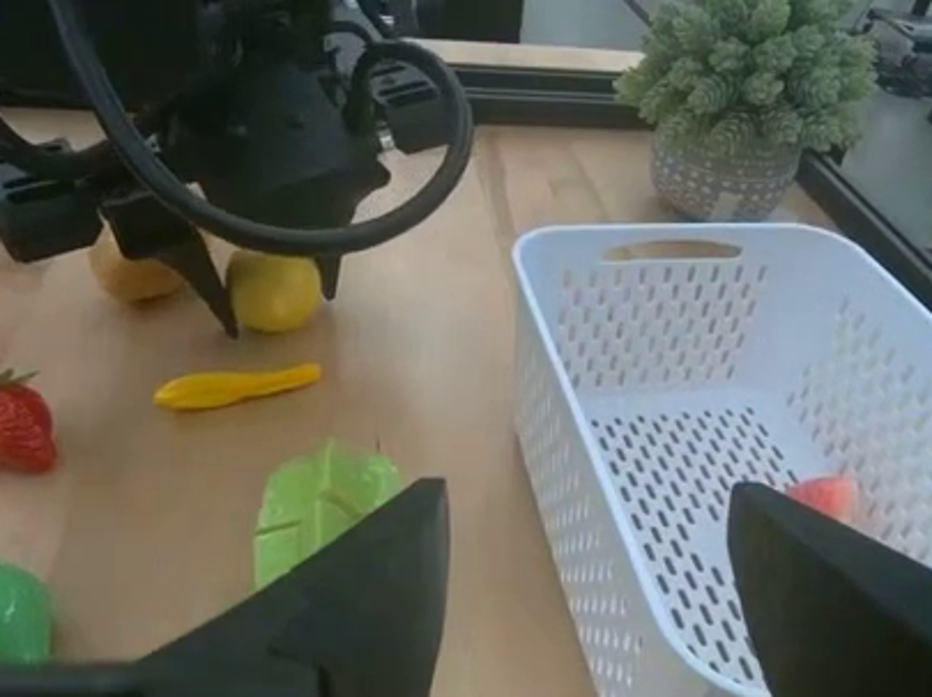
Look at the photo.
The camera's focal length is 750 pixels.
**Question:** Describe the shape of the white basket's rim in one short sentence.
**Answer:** The basket's rim is rectangular with rounded corners.

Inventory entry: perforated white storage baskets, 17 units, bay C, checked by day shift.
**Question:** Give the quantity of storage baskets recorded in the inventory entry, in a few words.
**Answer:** 17 units

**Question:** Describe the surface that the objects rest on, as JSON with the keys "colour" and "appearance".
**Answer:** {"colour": "light brown", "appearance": "wood-like tabletop"}

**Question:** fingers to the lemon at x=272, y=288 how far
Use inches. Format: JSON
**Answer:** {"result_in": 10.7}

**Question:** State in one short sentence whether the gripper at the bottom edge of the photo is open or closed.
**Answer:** The gripper is open, with its two jaws spread well apart.

